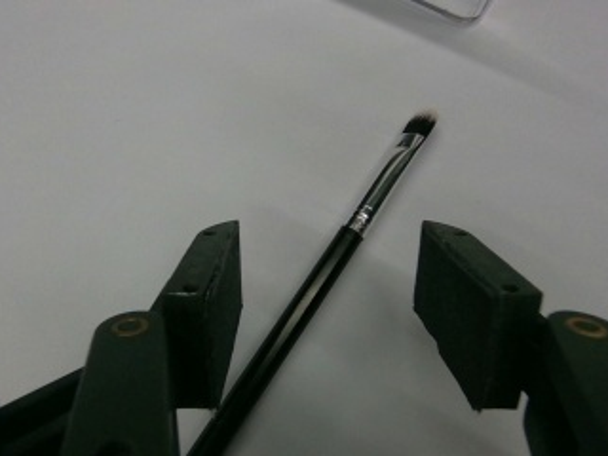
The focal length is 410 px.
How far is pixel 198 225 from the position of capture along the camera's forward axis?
12.6 cm

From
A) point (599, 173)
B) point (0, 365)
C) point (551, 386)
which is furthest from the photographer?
point (599, 173)

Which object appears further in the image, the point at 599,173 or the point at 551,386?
the point at 599,173

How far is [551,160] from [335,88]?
3.05 inches

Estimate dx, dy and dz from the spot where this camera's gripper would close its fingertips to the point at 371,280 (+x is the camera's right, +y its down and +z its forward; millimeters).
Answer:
(14, 9, 10)

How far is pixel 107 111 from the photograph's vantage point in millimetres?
140

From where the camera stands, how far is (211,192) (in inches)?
5.14

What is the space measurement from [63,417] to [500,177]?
134 mm

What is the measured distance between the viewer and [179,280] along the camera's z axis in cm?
7.2

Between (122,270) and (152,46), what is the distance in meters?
0.086

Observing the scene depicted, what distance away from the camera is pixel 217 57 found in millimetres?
150

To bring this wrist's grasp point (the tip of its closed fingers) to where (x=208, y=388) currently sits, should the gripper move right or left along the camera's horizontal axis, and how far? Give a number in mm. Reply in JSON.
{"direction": "left", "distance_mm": 23}

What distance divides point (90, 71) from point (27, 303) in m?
0.084

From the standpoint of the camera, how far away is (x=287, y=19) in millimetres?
158

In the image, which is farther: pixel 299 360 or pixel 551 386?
pixel 299 360

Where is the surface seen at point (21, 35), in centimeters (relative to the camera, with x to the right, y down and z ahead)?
(-10.6, -7.2, 15.1)

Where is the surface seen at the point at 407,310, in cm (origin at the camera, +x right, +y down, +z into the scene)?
(3.0, 2.4, 12.0)

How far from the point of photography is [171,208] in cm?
12.8

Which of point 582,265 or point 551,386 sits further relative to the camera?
point 582,265

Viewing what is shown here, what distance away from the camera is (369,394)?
111 millimetres

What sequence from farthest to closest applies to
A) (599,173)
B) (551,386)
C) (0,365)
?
1. (599,173)
2. (0,365)
3. (551,386)

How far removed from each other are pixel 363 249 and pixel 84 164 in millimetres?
94

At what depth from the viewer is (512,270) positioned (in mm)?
75

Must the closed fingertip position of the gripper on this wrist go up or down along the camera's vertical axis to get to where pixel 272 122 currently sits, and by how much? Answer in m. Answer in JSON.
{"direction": "up", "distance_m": 0.042}

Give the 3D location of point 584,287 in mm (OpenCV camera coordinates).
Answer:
(83, 18, 124)

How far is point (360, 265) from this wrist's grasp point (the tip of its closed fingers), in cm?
1.6

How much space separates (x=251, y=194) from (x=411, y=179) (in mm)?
52
